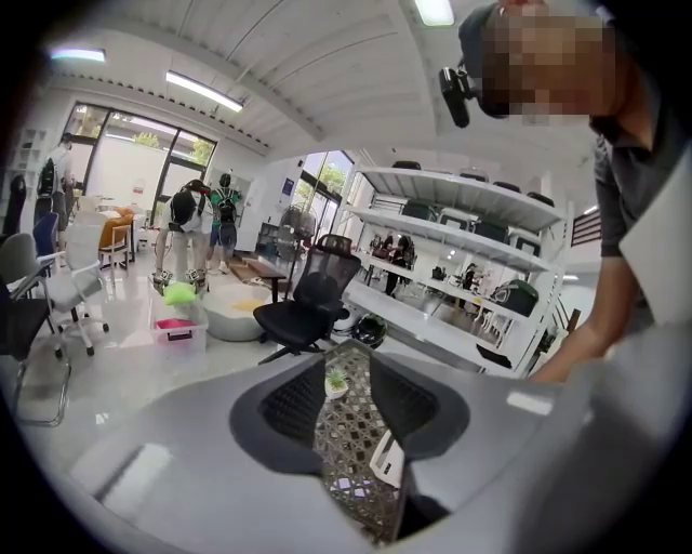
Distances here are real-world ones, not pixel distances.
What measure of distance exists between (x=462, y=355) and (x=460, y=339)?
299 mm

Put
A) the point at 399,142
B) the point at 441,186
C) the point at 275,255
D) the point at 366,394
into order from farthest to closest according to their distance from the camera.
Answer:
the point at 275,255, the point at 399,142, the point at 441,186, the point at 366,394

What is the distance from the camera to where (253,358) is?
1.15 meters

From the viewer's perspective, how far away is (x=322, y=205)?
19.662 feet

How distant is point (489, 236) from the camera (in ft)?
3.48

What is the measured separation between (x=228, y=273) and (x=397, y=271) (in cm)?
288.2

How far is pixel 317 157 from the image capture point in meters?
4.86

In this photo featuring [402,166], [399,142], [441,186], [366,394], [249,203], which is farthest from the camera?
[249,203]

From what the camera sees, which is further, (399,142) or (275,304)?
(399,142)

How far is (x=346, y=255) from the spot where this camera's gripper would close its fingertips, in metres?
1.27

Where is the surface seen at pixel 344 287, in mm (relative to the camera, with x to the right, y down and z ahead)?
(-35, 105, 1335)

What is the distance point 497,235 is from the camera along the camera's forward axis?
3.357 feet

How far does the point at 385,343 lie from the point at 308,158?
5.67m

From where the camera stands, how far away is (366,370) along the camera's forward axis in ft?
1.95

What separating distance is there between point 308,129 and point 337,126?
481 millimetres

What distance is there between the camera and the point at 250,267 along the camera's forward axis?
9.821ft

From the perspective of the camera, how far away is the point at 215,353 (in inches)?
40.15

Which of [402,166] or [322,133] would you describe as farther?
[322,133]

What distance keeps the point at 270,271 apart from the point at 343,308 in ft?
6.30

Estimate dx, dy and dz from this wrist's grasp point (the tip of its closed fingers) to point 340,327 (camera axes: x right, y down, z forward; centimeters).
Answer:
(-9.5, 48.3, 149.4)

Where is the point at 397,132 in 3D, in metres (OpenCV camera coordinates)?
(0.655, -1.917, 1.731)

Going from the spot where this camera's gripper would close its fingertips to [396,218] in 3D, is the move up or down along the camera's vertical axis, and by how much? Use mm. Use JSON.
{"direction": "up", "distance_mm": 522}

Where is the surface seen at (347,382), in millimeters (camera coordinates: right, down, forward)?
(-4, 377, 506)

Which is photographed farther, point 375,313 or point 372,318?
point 372,318

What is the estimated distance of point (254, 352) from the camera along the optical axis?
1224 millimetres

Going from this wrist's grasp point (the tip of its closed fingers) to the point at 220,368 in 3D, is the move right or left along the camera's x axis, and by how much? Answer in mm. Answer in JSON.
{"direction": "left", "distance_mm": 960}

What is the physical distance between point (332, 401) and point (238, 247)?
158.44 inches
